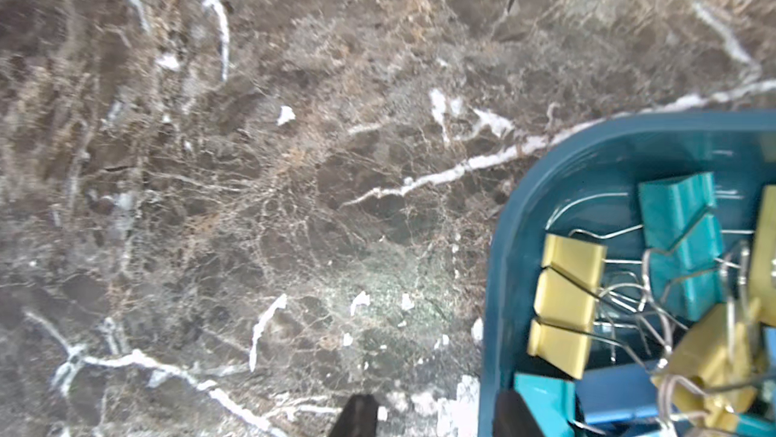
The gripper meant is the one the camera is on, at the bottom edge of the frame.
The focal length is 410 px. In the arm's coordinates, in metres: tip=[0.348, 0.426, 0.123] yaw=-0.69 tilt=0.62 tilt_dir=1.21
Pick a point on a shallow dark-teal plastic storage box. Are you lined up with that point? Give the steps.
Shallow dark-teal plastic storage box: pixel (732, 126)
Going straight down, the gripper lands at: (479, 327)
Gap right in the image ≈ 0.082 m
Gap up in the image ≈ 0.070 m
Image right, in the arm's axes = (cos(yaw), sin(yaw)) = (cos(-0.69), sin(-0.69)) = (0.771, -0.637)
Image up, in the arm's axes = (-sin(yaw), cos(yaw)) = (0.637, 0.771)
Move = gap right * image right + gap up * image up = 0.082 * (0.771, -0.637) + 0.070 * (0.637, 0.771) = (0.108, 0.002) m
New position = tip + move = (0.348, 0.426) + (0.108, 0.002) = (0.456, 0.428) m
Length of the move = sqrt(0.108^2 + 0.002^2) = 0.108 m
Lined up (within 0.02 m)? 0.108 >= 0.02, so no
